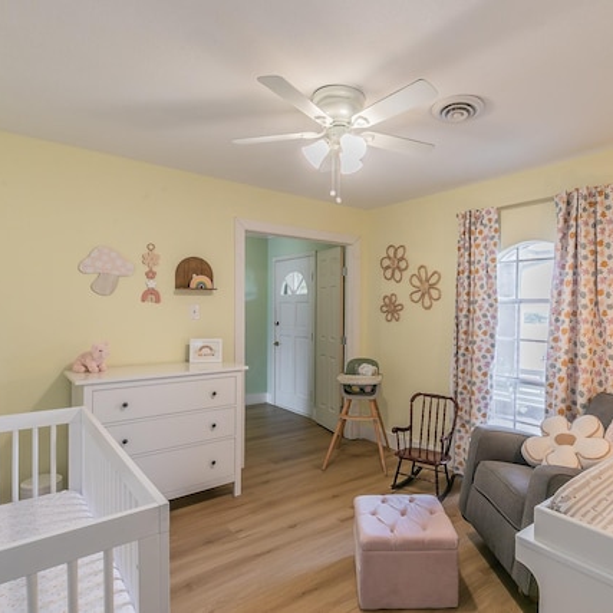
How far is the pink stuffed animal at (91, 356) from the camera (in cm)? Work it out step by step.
Edges: (71, 364), (106, 364)
Actual span ≈ 21.5 cm
Span in the image = 106 − 71 = 35 px
Focal length ≈ 410 px
Distance = focal length × actual span / span in the image = 410 × 21.5 / 35 = 251.9 cm
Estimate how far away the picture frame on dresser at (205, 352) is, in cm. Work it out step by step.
Edges: (188, 350), (222, 350)
Actual span ≈ 25.4 cm
Span in the image = 222 − 188 = 34 px
Distance = focal length × actual span / span in the image = 410 × 25.4 / 34 = 306.3 cm
